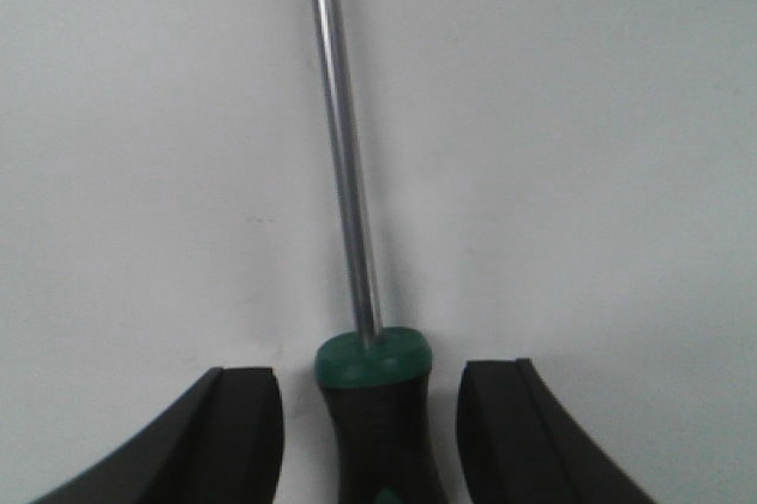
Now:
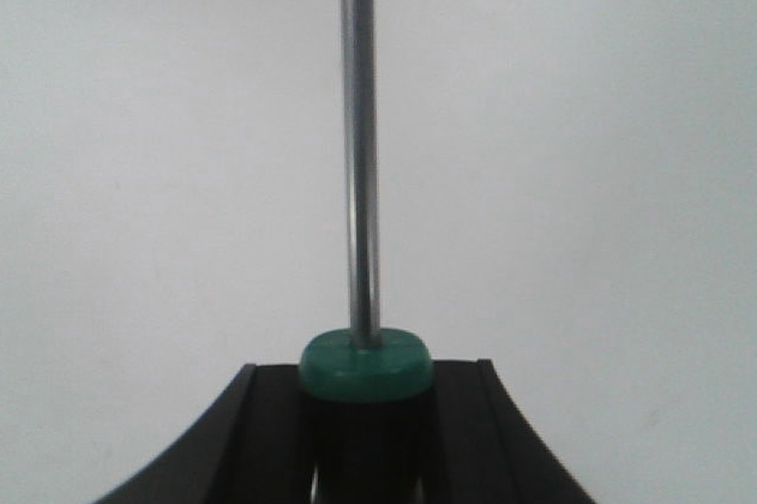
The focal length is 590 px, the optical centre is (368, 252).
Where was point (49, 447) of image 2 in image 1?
[204, 352]
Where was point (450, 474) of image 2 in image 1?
on the gripper
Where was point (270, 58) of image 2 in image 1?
out of view
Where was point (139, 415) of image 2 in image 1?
[325, 297]
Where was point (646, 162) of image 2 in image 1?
out of view
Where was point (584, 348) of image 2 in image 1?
out of view
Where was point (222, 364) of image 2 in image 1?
[442, 205]
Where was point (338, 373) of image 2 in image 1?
moved
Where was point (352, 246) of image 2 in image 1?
moved
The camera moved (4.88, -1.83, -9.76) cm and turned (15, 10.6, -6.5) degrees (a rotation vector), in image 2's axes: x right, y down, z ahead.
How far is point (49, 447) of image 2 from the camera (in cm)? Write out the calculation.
In image 1: (204, 352)
Lens distortion: small
Corrected for the turn = (204, 352) rotated by (-15, -10.6, 6.5) degrees = (36, 508)
Parallax in y = 508 - 447 = 61 px
Pixels from centre = 508 - 252 = 256 px
Depth = (focal length × move down - pixels from centre × move ahead) / parallax = (590 × (-1.83) - 256 × (-9.76)) / 61 = (-1079.7 - (-2498.56)) / 61 = 1418.86 / 61 = 23.3 cm
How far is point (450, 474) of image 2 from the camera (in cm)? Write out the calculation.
In image 1: it moves with the camera, so can't triangulate
Estimated depth ≈ 7.4 cm
